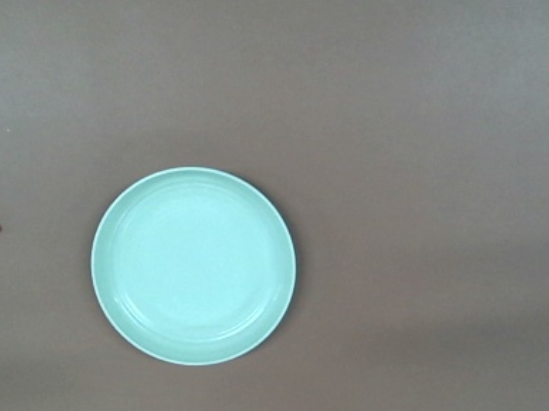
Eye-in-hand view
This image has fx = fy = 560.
I'm wondering whether the blue plate is less wide than 10 cm.
Nope
